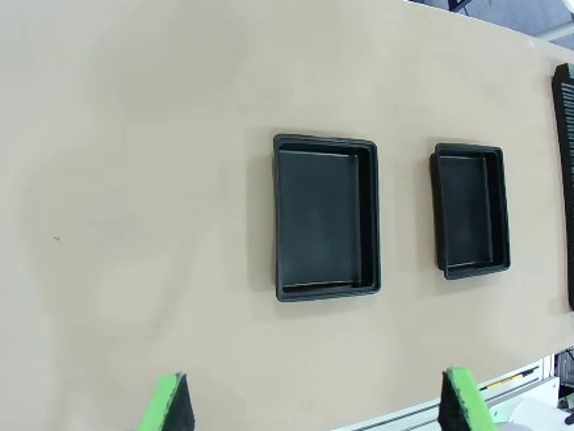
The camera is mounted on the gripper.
Point x=16, y=267 appears at a camera distance of 443 mm.
The camera is separated from point x=260, y=319 by 545 mm.
Between point x=489, y=160 and point x=96, y=143, the greater distance from the camera belongs to point x=489, y=160.
The scene depth at point x=407, y=160 is 636 mm.
The real-world distance between point x=489, y=160 and point x=470, y=288 is approximately 200 mm.
